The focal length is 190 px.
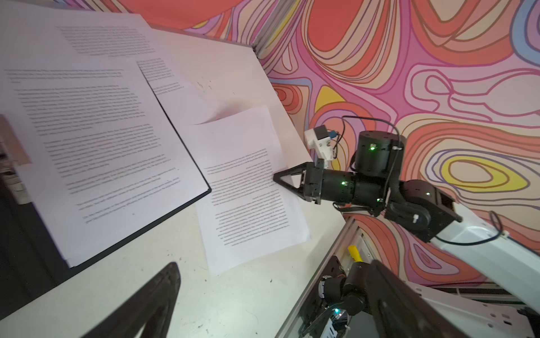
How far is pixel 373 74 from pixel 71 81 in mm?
693

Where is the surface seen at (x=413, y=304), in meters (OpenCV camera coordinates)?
(0.048, 0.043, 0.063)

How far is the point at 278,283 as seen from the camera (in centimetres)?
41.6

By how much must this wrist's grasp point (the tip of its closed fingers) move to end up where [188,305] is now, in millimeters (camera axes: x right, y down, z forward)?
(-132, 158, 208)

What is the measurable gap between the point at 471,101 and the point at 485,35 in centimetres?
12.8

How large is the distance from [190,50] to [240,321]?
61.3cm

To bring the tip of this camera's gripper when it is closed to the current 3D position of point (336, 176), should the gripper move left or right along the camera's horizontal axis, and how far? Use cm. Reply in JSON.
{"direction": "right", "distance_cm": 11.9}

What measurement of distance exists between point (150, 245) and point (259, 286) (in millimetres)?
219

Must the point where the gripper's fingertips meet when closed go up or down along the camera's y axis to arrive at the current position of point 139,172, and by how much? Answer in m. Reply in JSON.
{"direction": "up", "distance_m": 0.041}

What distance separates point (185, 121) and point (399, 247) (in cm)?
75.7

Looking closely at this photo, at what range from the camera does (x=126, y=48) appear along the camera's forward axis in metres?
0.404

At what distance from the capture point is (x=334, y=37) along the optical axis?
59.7cm

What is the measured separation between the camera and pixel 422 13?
0.460 metres

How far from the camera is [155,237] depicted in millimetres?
309

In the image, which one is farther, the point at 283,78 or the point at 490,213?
the point at 283,78

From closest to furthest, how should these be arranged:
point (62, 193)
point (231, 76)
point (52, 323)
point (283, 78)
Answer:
point (52, 323) < point (62, 193) < point (231, 76) < point (283, 78)

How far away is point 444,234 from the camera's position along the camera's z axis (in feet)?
0.916

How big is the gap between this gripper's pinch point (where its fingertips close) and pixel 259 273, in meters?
0.345

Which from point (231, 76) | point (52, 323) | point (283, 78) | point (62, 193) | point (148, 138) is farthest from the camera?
point (283, 78)

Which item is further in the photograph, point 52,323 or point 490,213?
point 490,213

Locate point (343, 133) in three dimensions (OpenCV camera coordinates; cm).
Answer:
(25.2, -10.7, 65.7)

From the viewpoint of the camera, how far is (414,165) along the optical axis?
552 mm

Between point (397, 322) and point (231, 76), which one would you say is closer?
point (397, 322)

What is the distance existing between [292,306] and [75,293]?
0.372m

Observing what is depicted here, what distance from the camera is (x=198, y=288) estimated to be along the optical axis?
0.319 metres

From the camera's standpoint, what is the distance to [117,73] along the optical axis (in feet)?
1.212

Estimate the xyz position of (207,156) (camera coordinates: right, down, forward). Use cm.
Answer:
(-14.4, -1.9, 42.5)
